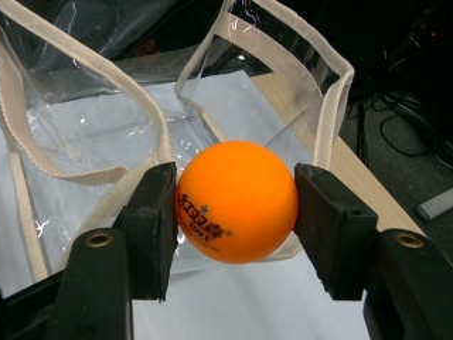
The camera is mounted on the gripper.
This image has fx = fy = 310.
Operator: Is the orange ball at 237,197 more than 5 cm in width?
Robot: no
